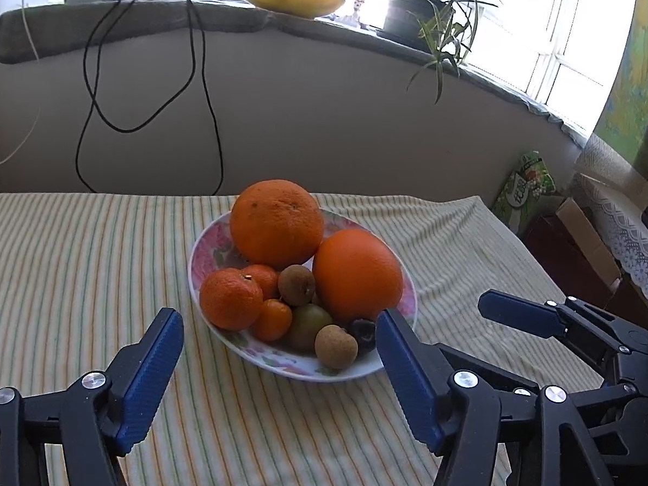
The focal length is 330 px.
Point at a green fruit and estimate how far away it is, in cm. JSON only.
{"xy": [309, 326], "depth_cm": 20.8}
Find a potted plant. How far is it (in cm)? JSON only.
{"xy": [428, 5], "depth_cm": 42.8}
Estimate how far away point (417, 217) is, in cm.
39.7
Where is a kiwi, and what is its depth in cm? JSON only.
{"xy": [296, 284], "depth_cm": 21.4}
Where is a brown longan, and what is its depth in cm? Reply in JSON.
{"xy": [335, 345], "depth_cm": 18.7}
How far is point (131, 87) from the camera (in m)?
0.42
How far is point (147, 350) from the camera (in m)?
0.08
